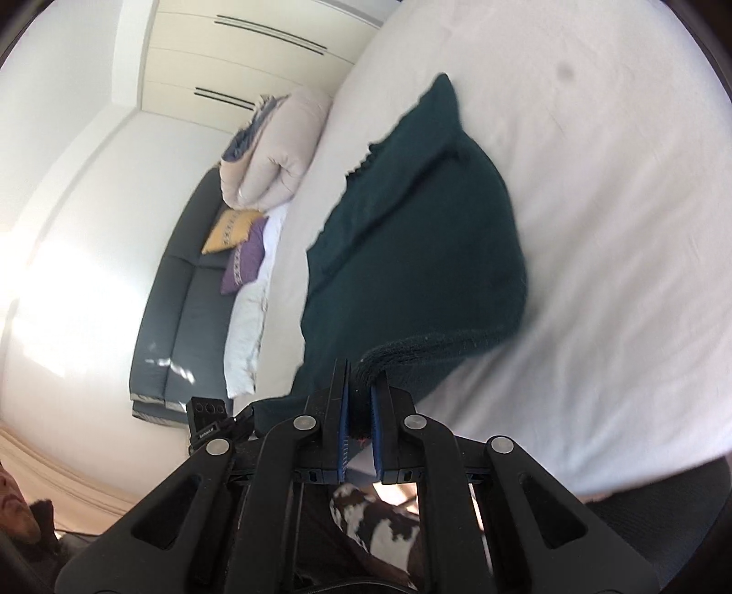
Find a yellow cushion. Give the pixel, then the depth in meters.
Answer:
(231, 231), 1.567 meters

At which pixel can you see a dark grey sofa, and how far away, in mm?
[183, 302], 1639 mm

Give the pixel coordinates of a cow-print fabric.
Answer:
(380, 526)

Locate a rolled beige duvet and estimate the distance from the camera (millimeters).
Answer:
(275, 156), 1222 millimeters

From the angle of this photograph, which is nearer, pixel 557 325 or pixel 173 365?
pixel 557 325

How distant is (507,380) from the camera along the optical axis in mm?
171

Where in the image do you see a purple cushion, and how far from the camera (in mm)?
(245, 261), 1496 mm

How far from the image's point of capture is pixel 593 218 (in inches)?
5.21

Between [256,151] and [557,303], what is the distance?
4.903 ft

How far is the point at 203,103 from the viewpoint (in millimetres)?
2120

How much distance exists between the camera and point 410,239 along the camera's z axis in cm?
32.5

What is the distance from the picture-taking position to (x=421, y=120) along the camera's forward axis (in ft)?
1.149

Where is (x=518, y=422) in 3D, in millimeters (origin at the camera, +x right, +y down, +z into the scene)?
(101, 81, 152)

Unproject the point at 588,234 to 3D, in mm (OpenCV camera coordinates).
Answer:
(143, -40, 136)

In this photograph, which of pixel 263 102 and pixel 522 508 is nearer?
pixel 522 508

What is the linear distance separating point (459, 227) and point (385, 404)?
0.696 ft

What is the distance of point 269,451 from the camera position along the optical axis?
6.4 cm

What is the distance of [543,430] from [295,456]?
0.150 meters

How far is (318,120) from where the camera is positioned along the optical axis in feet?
4.389

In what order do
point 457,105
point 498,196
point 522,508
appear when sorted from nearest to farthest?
point 522,508, point 498,196, point 457,105

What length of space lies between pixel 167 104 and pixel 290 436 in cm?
355.7

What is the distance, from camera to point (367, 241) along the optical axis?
43.1 cm
